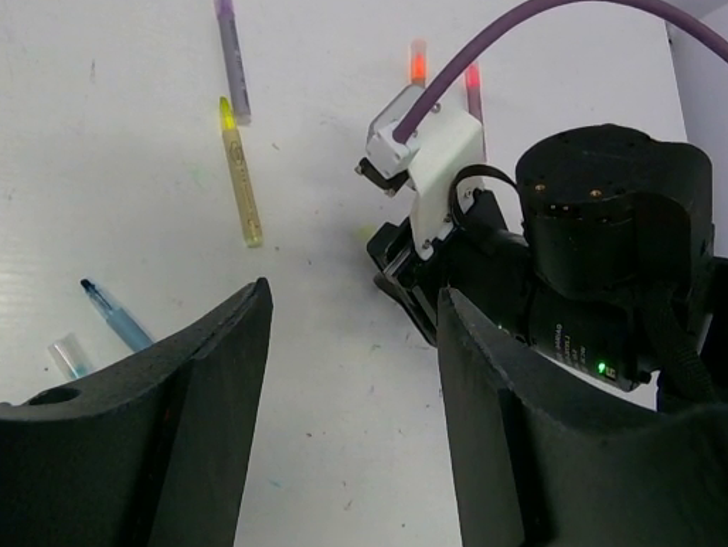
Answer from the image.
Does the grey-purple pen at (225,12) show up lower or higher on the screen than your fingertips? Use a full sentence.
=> In the picture, the grey-purple pen at (225,12) appears higher than the fingertips.
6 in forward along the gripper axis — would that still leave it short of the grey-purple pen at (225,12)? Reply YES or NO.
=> YES
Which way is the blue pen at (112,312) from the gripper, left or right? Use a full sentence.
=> With respect to the fingers, the blue pen at (112,312) is located on the left.
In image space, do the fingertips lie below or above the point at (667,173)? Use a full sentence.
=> The fingertips appear below the point at (667,173) in the frame.
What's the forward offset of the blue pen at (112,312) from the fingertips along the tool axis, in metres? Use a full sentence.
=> Moving straight along its axis, the tool tip reaches the level of the blue pen at (112,312) after 0.083 m.
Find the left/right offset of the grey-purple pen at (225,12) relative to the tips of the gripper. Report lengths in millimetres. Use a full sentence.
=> The sideways correction needed to align the end effector with the grey-purple pen at (225,12) is 107 mm to the left.
